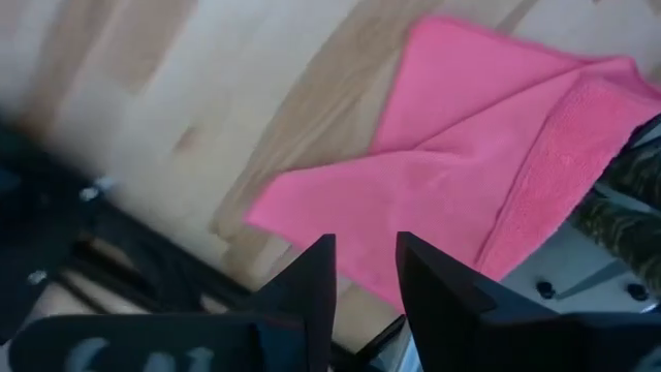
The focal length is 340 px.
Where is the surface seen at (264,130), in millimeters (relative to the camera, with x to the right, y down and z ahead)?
(-57, -49, 279)

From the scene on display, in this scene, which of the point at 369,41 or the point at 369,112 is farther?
the point at 369,112

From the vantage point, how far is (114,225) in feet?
0.966

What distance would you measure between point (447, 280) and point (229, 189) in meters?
0.258

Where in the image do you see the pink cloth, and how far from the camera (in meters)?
[444, 186], 0.288 meters

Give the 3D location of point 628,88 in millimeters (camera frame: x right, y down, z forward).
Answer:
(226, -78, 254)

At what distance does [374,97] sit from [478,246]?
0.170 m

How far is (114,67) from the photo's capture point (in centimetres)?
25.8

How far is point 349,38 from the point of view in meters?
0.253

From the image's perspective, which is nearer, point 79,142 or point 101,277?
point 79,142

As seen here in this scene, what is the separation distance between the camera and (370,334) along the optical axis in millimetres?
372

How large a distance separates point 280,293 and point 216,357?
0.098ft

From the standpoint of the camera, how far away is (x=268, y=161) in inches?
11.43

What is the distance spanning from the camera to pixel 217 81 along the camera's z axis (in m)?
0.263

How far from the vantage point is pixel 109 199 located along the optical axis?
30.2cm

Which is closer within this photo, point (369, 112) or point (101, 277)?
point (369, 112)

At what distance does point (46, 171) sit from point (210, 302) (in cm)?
17.8

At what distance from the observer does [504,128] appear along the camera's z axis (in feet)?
0.894
